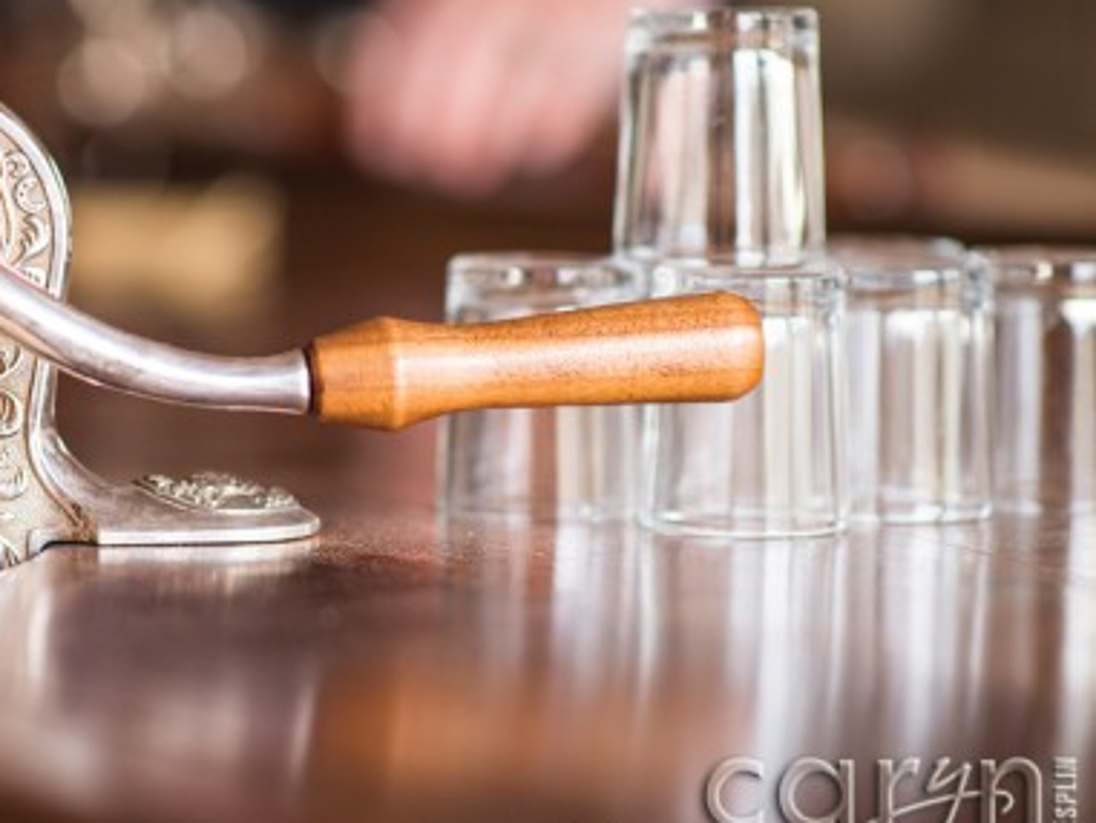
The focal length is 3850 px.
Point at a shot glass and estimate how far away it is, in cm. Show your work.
Position in the image: (916, 381)
Opposite edges: (904, 237), (924, 522)
Span in pixels = sqrt((924 - 904)**2 + (522 - 237)**2) = 286 px
Actual span ~ 6.2 cm
Distance = focal length * actual span / span in pixels = 3850 * 6.2 / 286 = 83.5 cm
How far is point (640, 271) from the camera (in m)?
0.839
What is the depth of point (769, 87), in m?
0.848
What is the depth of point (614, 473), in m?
0.827
